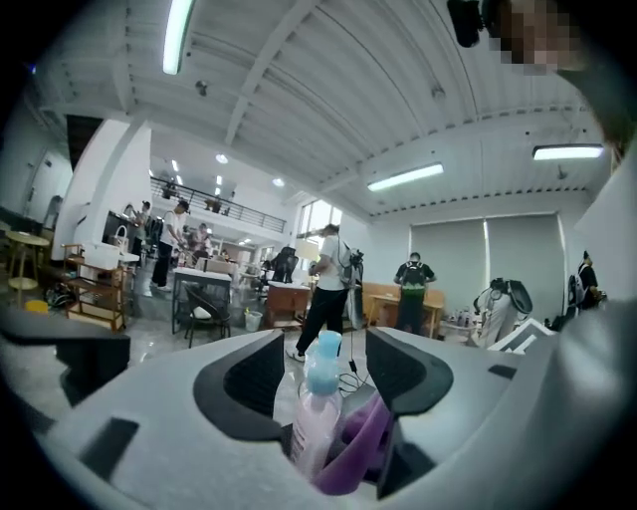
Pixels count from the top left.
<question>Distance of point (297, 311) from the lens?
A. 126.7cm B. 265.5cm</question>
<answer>B</answer>
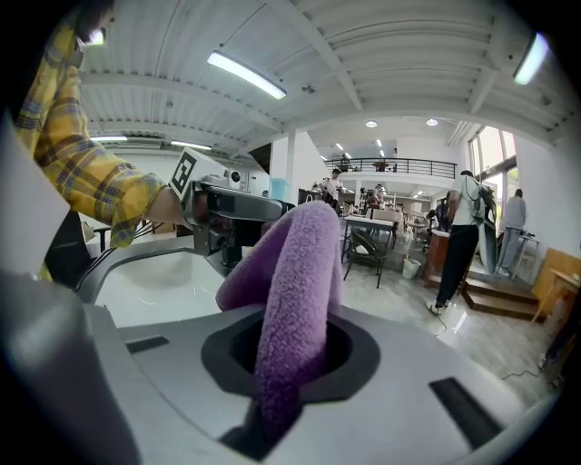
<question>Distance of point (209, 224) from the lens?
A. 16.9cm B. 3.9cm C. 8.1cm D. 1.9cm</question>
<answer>A</answer>
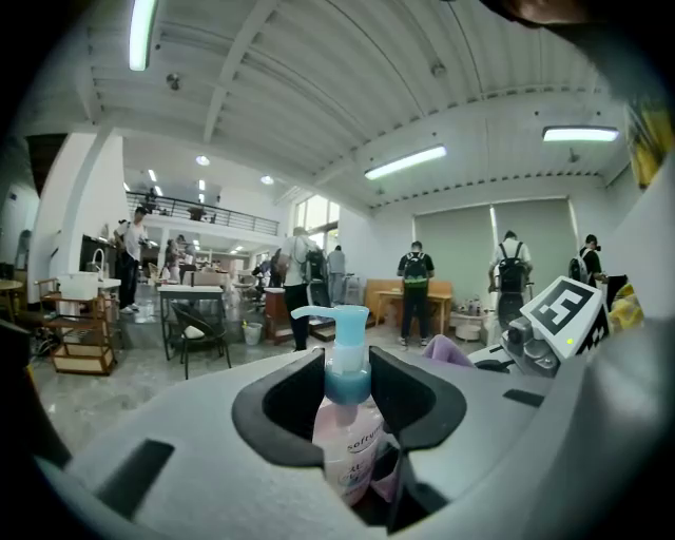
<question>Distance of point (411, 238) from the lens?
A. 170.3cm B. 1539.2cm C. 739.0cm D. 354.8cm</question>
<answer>D</answer>
